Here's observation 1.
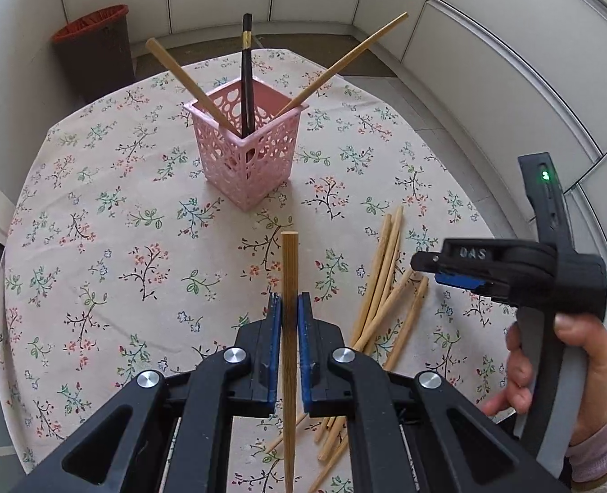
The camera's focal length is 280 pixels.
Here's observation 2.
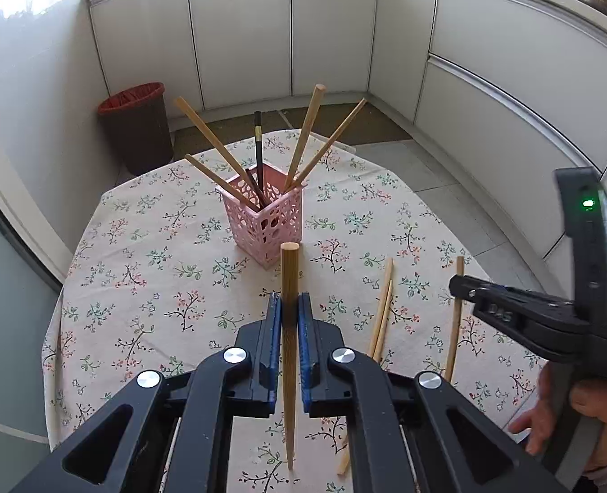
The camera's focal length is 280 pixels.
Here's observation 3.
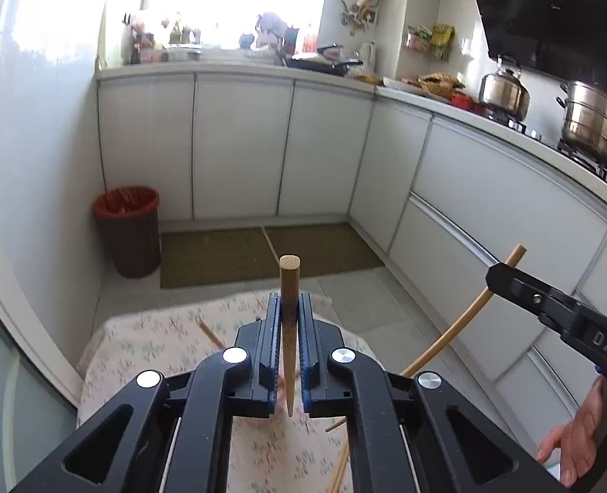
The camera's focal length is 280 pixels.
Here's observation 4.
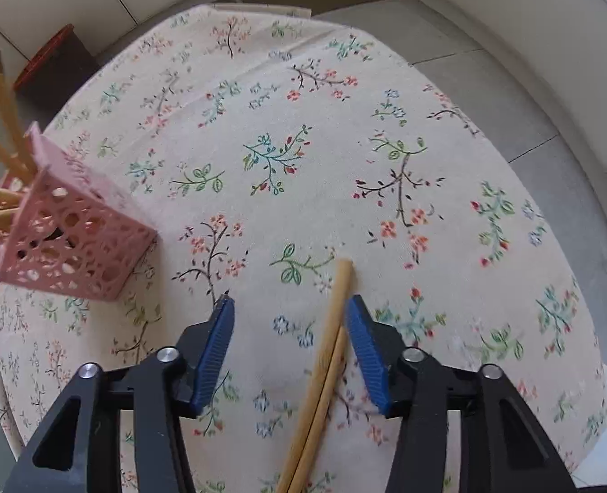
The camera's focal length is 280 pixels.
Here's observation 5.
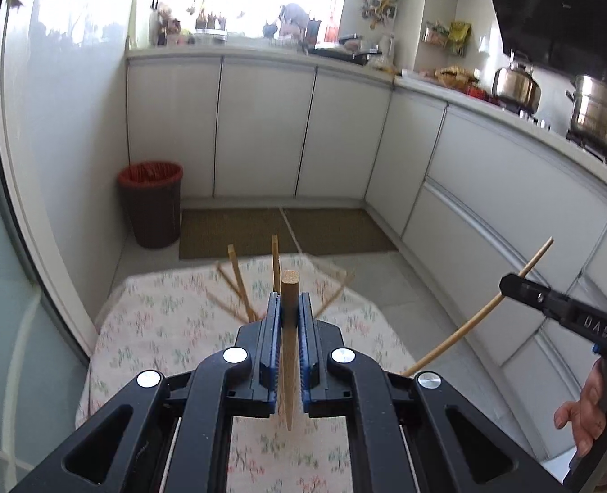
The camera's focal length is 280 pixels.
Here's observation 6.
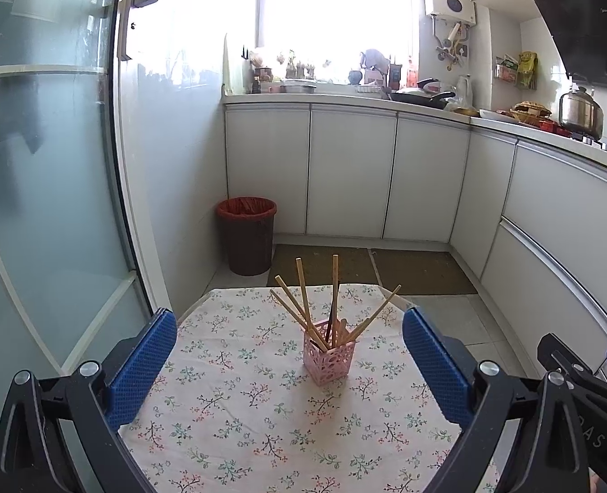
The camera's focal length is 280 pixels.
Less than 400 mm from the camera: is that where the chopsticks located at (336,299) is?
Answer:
no
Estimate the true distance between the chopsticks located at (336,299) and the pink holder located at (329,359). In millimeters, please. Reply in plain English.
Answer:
Best guess: 106 mm.
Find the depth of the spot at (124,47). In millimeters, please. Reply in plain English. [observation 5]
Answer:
Maybe 679 mm.
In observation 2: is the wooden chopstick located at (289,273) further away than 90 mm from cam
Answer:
yes
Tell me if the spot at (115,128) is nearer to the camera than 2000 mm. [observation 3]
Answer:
yes
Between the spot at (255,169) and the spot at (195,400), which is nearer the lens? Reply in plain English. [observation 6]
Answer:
It's the spot at (195,400).
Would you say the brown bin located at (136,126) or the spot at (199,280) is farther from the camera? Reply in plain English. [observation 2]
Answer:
The brown bin located at (136,126).
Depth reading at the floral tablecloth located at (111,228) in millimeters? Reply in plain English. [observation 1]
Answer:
242 mm or so.
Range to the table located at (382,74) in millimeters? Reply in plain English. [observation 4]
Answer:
About 177 mm.
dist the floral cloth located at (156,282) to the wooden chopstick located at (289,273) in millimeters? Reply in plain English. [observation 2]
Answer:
It comes to 293 mm.
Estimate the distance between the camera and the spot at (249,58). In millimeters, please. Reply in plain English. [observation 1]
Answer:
Approximately 207 mm.
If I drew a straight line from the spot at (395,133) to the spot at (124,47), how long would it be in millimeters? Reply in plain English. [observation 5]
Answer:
Somewhere around 1245 mm.
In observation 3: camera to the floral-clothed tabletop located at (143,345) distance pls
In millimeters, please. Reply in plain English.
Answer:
Somewhere near 474 mm.
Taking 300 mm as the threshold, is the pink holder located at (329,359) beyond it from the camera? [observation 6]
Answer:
yes
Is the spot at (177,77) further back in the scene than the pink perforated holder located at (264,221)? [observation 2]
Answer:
yes
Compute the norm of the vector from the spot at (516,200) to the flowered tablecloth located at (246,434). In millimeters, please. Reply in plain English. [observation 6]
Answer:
I get 1114 mm.
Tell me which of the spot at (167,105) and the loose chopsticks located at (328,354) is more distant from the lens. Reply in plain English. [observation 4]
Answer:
Probably the spot at (167,105).
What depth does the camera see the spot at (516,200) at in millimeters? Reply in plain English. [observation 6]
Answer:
Approximately 818 mm.
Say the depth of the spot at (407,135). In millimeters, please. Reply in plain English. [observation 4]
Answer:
Its depth is about 162 mm.
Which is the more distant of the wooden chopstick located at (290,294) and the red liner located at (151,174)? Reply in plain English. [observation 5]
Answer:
The red liner is further away.
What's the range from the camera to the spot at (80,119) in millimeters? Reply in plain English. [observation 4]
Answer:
Approximately 218 mm.
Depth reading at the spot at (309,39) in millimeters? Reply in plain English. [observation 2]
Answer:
About 945 mm from the camera.
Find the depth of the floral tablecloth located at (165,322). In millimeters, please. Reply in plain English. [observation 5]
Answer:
About 486 mm from the camera.
